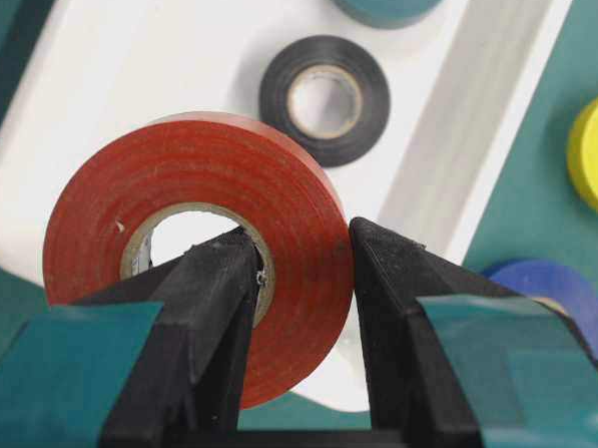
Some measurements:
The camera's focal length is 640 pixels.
pixel (x=53, y=92) depth from viewpoint ... 0.304m
depth of pixel (x=501, y=176) ... 0.344m
deeper object, pixel (x=91, y=332) vs pixel (x=379, y=140) ... pixel (x=379, y=140)
pixel (x=524, y=411) camera distance ... 0.070m
